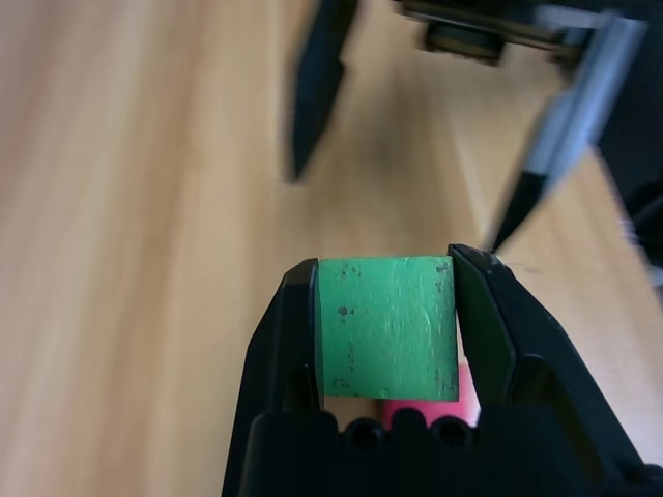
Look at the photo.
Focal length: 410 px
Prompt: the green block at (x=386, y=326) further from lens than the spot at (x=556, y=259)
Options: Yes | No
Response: No

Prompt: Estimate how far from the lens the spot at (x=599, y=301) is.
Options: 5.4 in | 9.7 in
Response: 9.7 in

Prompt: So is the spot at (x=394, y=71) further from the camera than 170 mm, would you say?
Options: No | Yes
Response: Yes

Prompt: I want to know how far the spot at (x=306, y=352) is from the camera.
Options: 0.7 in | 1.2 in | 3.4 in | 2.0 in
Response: 3.4 in

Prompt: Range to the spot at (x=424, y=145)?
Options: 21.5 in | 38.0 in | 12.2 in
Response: 12.2 in

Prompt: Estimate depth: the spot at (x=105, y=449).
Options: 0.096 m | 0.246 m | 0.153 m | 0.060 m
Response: 0.246 m

